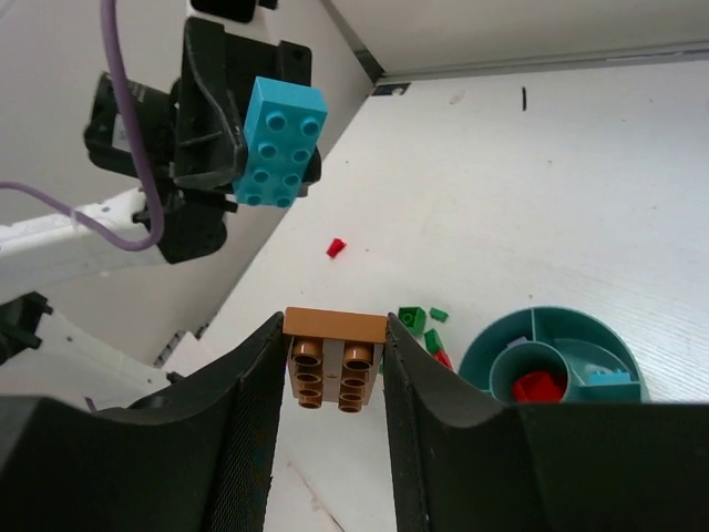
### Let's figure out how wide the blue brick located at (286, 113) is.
About 32 millimeters.

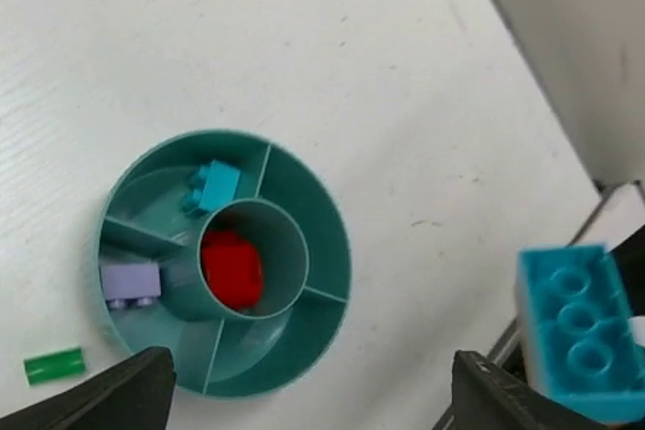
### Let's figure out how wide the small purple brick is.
About 20 millimeters.

